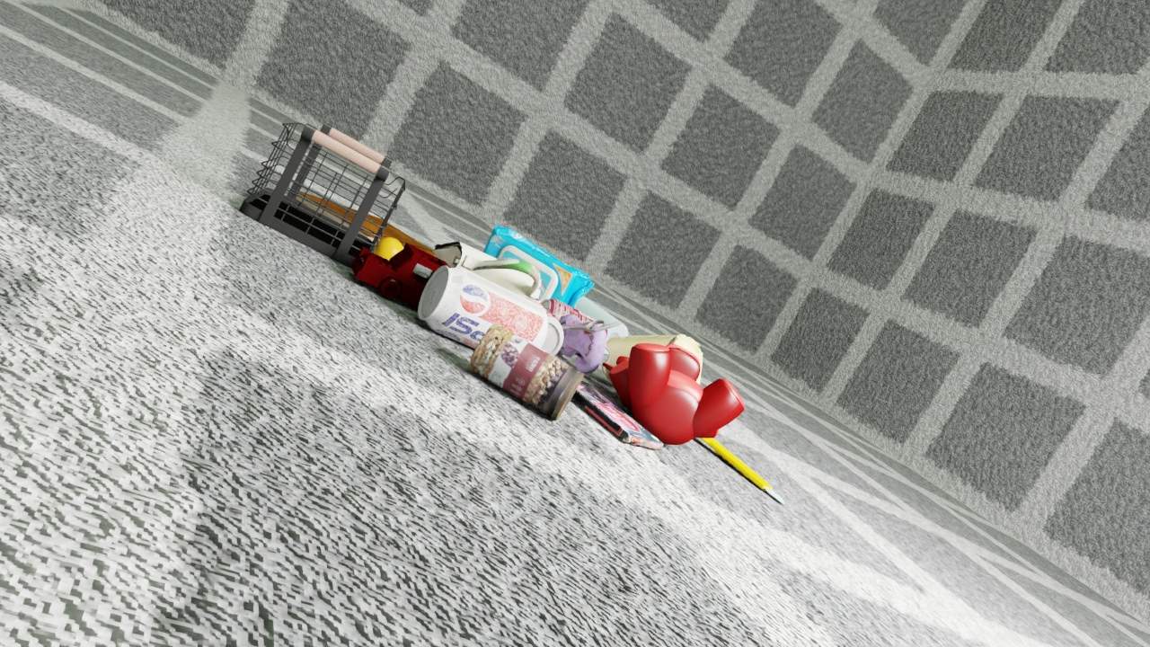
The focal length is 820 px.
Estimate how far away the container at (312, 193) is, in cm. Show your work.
Endpoints: (262, 162), (387, 225)
Actual span ≈ 18.2 cm
Apparent span = √((387 - 262)² + (225 - 162)²) = 140 px
Depth = focal length · actual span / apparent span = 820 · 18.2 / 140 = 106.6 cm
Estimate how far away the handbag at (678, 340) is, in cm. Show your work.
Endpoints: (607, 348), (703, 353)
Actual span ≈ 13.8 cm
Apparent span = √((703 - 607)² + (353 - 348)²) = 96 px
Depth = focal length · actual span / apparent span = 820 · 13.8 / 96 = 117.9 cm
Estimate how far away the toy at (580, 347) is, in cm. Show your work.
Endpoints: (583, 322), (583, 373)
Actual span ≈ 7.4 cm
Apparent span = 373 - 322 = 51 px
Depth = focal length · actual span / apparent span = 820 · 7.4 / 51 = 119.0 cm
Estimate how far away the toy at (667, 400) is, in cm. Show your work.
Endpoints: (631, 349), (716, 435)
Actual span ≈ 15.7 cm
Apparent span = √((716 - 631)² + (435 - 349)²) = 121 px
Depth = focal length · actual span / apparent span = 820 · 15.7 / 121 = 106.4 cm
